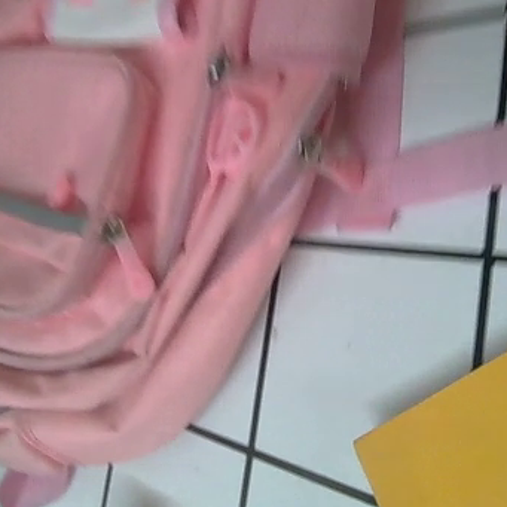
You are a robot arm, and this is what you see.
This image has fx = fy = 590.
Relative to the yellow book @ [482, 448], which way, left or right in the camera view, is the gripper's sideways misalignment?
Left
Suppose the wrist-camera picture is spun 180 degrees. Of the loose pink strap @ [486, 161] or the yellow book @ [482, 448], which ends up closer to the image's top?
The yellow book
